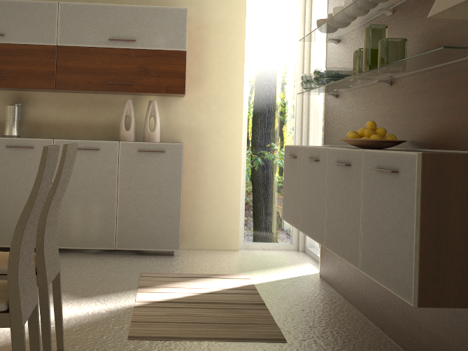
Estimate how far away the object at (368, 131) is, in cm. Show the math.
Opposite edges: (346, 136), (396, 137)
Actual span ≈ 26.3 cm
Apparent span = √((396 − 346)² + (137 − 136)²) = 50 px
Focal length ≈ 620 px
Depth = focal length × actual span / apparent span = 620 × 26.3 / 50 = 326.1 cm
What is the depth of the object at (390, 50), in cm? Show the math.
Opposite edges: (389, 38), (389, 64)
Actual span ≈ 13.2 cm
Apparent span = 64 − 38 = 26 px
Depth = focal length × actual span / apparent span = 620 × 13.2 / 26 = 314.8 cm
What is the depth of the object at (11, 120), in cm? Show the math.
Opposite edges: (13, 104), (11, 137)
Actual span ≈ 29.8 cm
Apparent span = √((13 − 11)² + (137 − 104)²) = 33 px
Depth = focal length × actual span / apparent span = 620 × 29.8 / 33 = 559.9 cm
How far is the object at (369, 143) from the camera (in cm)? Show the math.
Opposite edges: (340, 139), (402, 143)
Actual span ≈ 32.3 cm
Apparent span = √((402 − 340)² + (143 − 139)²) = 62 px
Depth = focal length × actual span / apparent span = 620 × 32.3 / 62 = 323.0 cm
